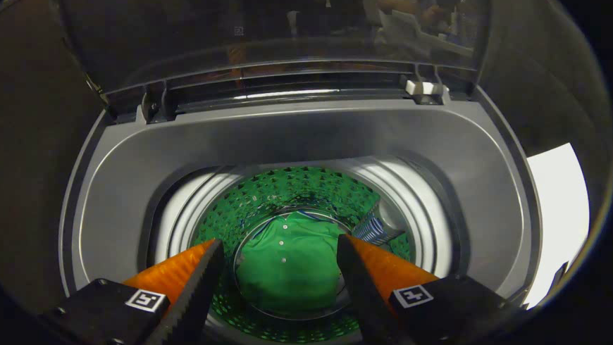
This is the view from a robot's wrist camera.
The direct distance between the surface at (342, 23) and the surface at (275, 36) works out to 6.0 centimetres.
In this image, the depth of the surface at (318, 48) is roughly 17.8 centimetres.
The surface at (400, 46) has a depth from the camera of 17.5 centimetres.
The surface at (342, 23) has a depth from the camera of 15.5 centimetres.
